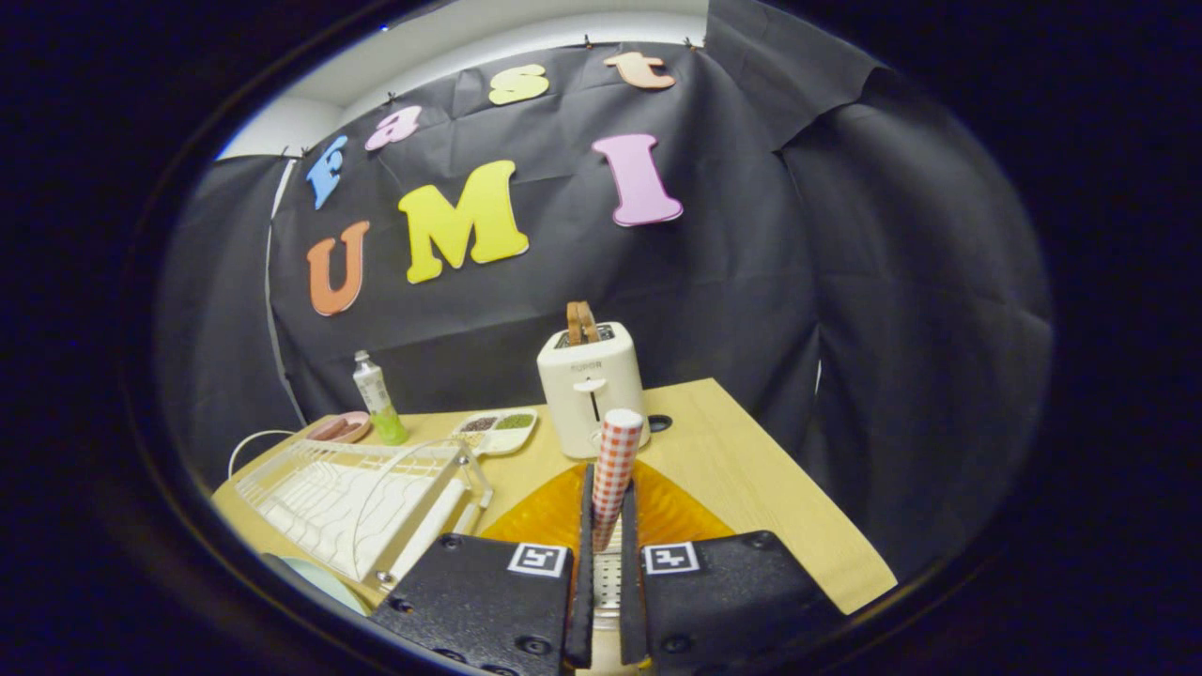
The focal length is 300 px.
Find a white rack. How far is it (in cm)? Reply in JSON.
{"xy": [410, 491], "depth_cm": 28.2}
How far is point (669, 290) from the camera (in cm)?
66.0
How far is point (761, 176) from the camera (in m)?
0.599
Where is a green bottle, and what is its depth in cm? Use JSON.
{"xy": [369, 376], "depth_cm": 42.3}
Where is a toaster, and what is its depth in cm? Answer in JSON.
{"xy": [586, 372], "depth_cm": 33.6}
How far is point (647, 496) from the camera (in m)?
0.100
